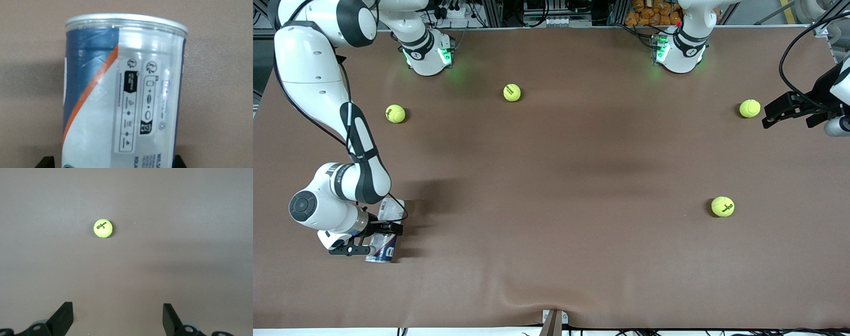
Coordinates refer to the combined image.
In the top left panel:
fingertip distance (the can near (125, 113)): 0.079 m
